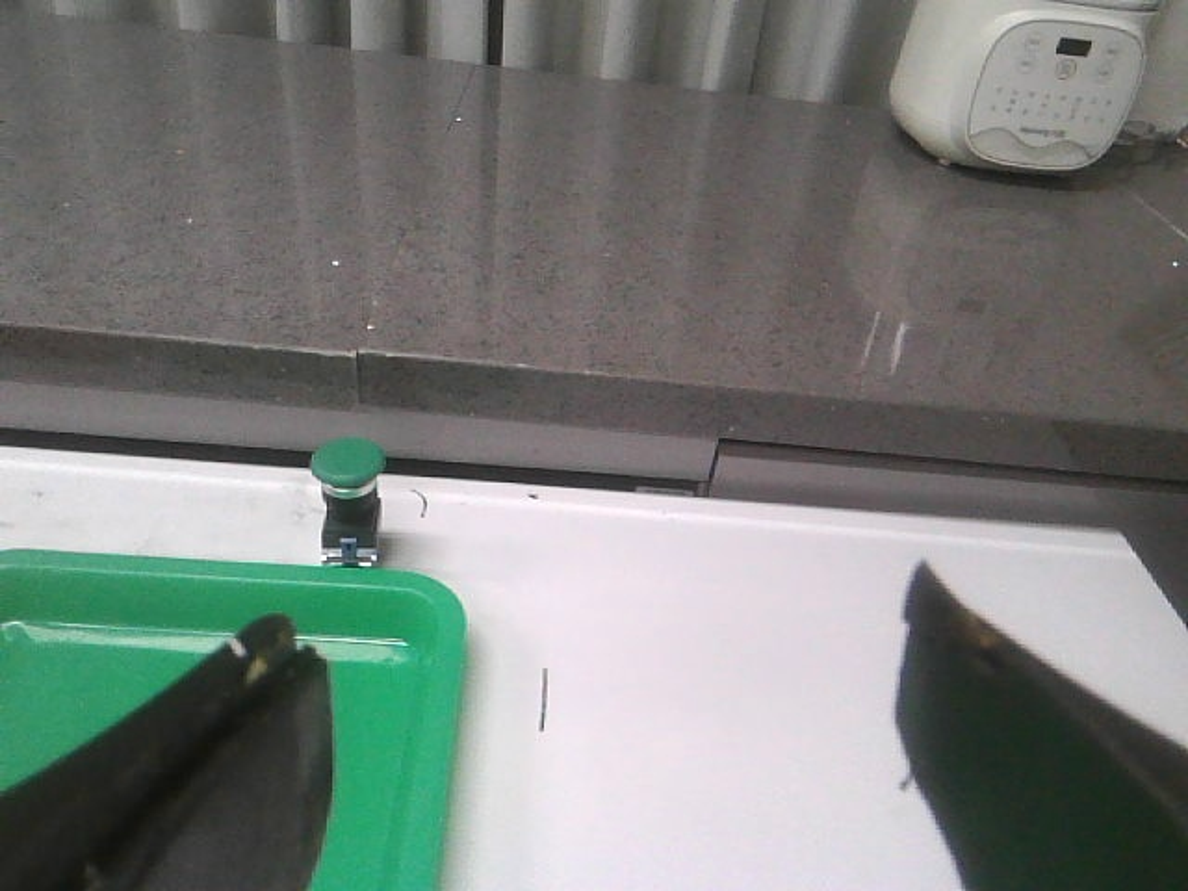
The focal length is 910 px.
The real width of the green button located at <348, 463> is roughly 1.5 inches.
